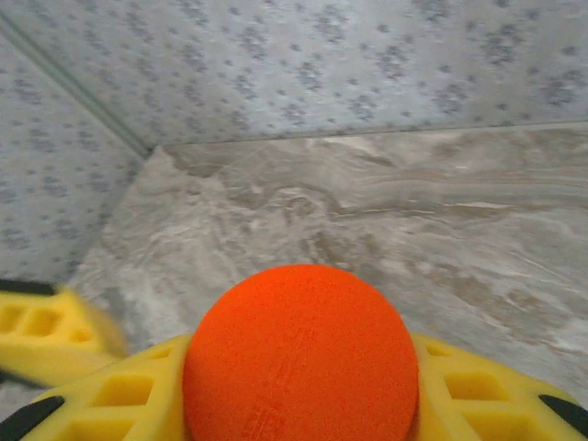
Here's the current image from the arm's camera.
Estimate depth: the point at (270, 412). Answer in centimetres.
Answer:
about 6.8 centimetres
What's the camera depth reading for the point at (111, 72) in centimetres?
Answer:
about 64.1 centimetres
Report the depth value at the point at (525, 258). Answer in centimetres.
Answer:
about 34.4 centimetres
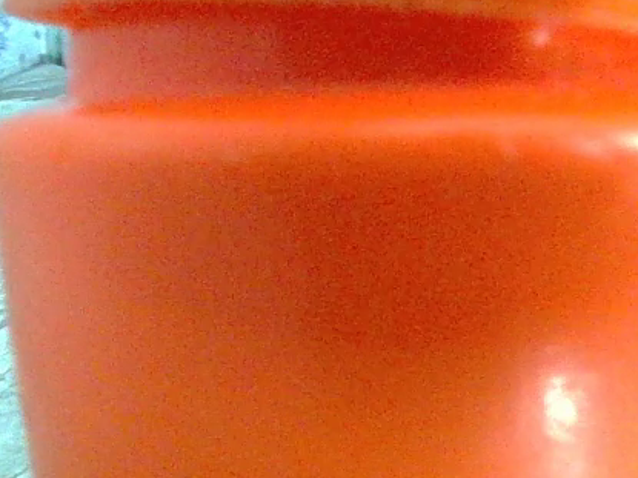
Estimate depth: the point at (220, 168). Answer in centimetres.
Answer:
about 4.2 centimetres
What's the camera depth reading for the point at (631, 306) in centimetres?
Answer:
about 4.2 centimetres
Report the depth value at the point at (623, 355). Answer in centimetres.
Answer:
about 4.3 centimetres
